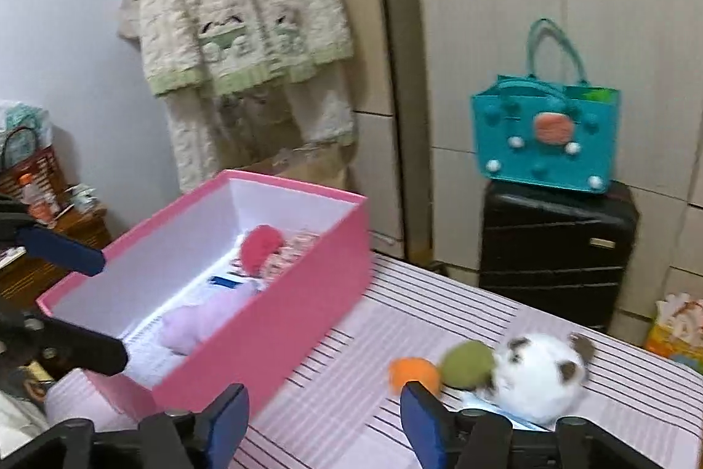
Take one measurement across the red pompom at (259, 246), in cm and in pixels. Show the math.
True span ~ 5.9 cm
Edge pixels: (242, 268), (274, 228)
Span in the image = sqrt((274 - 242)**2 + (268 - 228)**2) = 51 px
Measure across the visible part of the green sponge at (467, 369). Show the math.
True span ~ 4.1 cm
Edge pixels: (462, 342), (472, 389)
Span in the image = sqrt((472 - 462)**2 + (389 - 342)**2) = 48 px
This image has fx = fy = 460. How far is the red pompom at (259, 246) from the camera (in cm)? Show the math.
Depth = focal length * true span / span in the image = 460 * 5.9 / 51 = 53.2 cm
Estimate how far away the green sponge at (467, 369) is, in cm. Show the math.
Depth = focal length * true span / span in the image = 460 * 4.1 / 48 = 39.3 cm
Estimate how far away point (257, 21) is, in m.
0.991
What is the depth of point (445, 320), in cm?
46.3
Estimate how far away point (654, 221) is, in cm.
91.0
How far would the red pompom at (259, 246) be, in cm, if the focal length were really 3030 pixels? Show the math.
Depth = focal length * true span / span in the image = 3030 * 5.9 / 51 = 350.5 cm
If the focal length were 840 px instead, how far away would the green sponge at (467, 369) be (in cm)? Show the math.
Depth = focal length * true span / span in the image = 840 * 4.1 / 48 = 71.7 cm
